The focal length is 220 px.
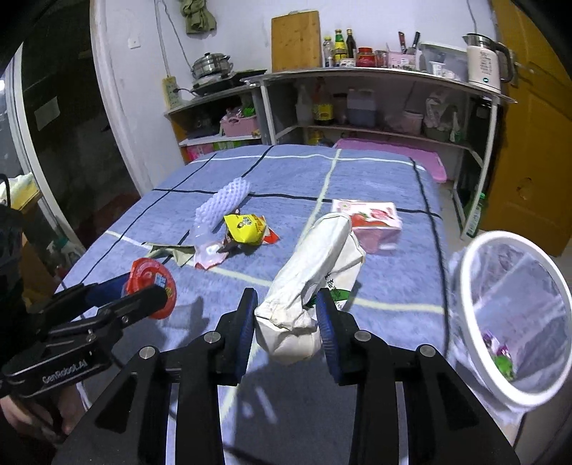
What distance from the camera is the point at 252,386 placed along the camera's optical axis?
5.50 inches

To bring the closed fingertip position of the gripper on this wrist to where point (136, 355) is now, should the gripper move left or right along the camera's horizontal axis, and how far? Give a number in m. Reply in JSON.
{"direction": "left", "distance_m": 0.055}

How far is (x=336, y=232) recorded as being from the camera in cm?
13.3

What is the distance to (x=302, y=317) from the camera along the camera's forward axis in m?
0.102

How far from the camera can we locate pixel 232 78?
0.850 meters

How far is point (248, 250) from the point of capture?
0.256 metres

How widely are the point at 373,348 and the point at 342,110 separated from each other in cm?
125.1

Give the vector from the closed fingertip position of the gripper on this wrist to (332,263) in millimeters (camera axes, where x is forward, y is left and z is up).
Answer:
(3, -28, 23)

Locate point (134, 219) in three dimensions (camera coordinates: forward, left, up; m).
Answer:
(0.366, 0.302, 0.042)

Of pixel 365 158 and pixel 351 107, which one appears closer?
pixel 365 158

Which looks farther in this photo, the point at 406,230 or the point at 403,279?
the point at 406,230

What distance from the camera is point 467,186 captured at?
862 millimetres

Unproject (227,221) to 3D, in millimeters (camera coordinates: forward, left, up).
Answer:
(251, 67, 22)

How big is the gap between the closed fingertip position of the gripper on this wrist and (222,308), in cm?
9.8

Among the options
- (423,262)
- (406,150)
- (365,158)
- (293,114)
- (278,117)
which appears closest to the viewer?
(423,262)

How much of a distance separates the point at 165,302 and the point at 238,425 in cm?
10.6

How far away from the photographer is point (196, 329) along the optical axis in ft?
0.607

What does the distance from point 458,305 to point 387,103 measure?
122.0 cm

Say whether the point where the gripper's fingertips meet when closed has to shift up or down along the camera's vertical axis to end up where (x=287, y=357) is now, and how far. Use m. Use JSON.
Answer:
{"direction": "down", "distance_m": 0.028}

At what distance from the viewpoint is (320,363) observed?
0.484ft

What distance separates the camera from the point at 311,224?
0.270 metres

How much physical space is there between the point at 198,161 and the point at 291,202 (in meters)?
0.386

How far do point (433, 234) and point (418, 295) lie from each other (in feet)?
0.316

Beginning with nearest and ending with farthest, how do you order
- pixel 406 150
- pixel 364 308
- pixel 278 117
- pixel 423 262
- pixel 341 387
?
pixel 341 387 < pixel 364 308 < pixel 423 262 < pixel 406 150 < pixel 278 117

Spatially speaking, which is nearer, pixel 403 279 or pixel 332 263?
pixel 332 263

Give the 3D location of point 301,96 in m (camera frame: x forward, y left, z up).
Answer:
(1.020, -0.093, 0.793)

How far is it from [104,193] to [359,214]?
2895 millimetres
